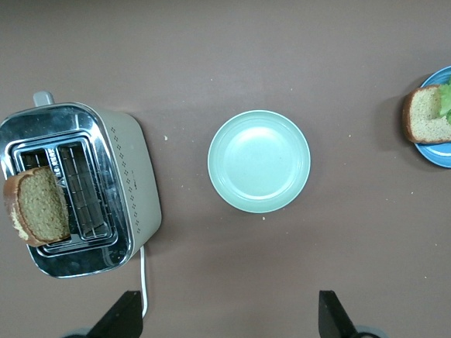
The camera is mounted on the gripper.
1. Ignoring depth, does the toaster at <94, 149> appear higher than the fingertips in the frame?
Yes.
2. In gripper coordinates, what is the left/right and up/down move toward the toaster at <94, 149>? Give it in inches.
Left 8.1 inches and up 3.4 inches.
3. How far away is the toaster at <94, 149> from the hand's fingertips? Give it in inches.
13.4 inches.
